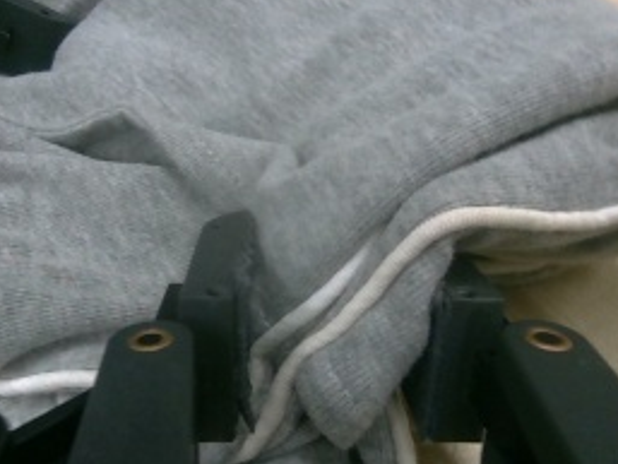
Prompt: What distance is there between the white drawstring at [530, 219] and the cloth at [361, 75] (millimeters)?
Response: Best guess: 44 mm.

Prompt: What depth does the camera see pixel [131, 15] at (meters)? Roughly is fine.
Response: Close to 0.16 m.

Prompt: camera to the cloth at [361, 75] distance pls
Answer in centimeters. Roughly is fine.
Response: Depth: 10 cm.

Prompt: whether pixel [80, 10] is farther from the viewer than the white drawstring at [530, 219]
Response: yes

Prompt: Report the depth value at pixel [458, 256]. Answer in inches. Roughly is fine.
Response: Maybe 3 in.

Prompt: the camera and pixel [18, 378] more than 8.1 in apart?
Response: no

